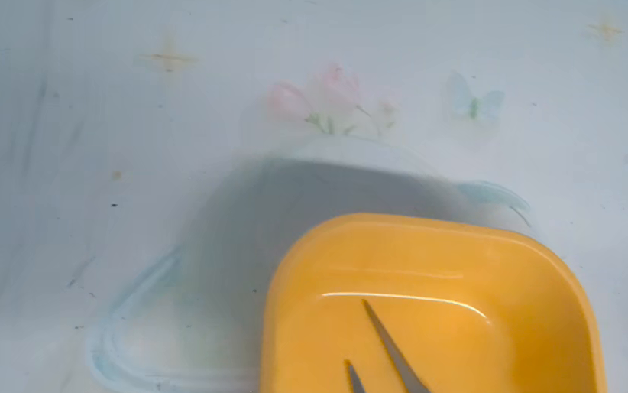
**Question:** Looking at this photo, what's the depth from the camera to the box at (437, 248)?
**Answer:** about 25.1 centimeters

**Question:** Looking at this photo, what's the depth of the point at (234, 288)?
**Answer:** about 27.4 centimeters

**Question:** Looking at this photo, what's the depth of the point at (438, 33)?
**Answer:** about 37.8 centimeters

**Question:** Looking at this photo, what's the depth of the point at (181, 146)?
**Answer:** about 30.3 centimeters

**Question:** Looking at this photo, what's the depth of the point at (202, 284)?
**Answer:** about 27.1 centimeters

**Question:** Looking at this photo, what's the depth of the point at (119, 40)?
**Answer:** about 32.4 centimeters

